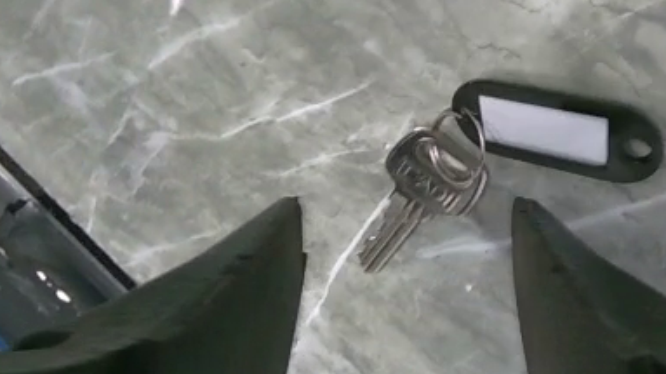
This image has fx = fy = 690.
Prompt: Measured directly from the gripper's fingertips, is the black tag at (552,129) at most 0.05 m away? Reply YES or NO.
Response: YES

Prompt: Going by the photo, to move the keys at (419,185) to where the black tag at (552,129) is, would you go right or left?
Response: right

